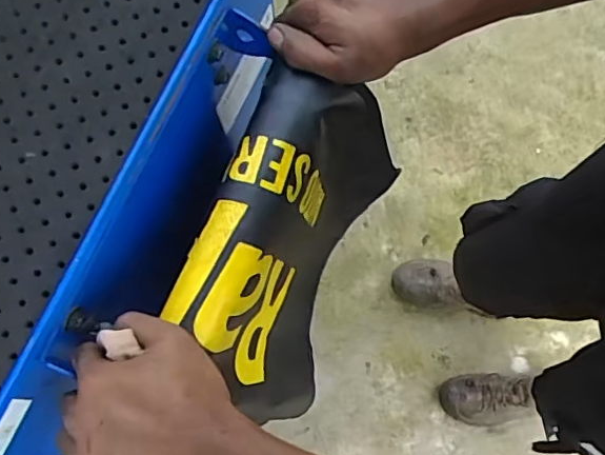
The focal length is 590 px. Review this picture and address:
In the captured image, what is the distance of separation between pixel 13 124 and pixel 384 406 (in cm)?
107.4

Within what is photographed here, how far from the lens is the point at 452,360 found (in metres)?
1.328

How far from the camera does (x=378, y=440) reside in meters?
1.281

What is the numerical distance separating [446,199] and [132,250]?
40.14 inches

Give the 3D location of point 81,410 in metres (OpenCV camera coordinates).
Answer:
(-0.135, 0.111, 0.358)

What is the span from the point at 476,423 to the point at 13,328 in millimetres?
1140

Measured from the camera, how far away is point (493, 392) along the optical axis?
4.287ft

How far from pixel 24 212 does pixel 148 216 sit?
0.523 feet

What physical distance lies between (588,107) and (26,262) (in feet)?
4.764

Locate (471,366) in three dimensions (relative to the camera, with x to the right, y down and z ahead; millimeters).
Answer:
(389, 318, 1326)

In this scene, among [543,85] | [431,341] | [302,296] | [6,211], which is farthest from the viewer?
[543,85]

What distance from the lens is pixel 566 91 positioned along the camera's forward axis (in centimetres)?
149.4

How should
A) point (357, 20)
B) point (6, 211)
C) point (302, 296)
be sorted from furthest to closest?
1. point (302, 296)
2. point (357, 20)
3. point (6, 211)

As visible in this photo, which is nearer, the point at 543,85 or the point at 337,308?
the point at 337,308

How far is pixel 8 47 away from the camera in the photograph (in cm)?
43.6

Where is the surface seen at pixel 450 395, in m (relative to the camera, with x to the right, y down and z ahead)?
(0.339, 0.383, 1.317)

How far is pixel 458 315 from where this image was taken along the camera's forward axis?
1.350 meters

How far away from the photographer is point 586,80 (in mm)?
1498

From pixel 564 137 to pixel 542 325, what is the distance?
1.606 feet

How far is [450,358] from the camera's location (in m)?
1.329

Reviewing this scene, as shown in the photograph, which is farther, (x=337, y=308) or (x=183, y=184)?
(x=337, y=308)

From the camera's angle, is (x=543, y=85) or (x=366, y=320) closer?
(x=366, y=320)

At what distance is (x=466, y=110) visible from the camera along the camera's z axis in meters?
1.498
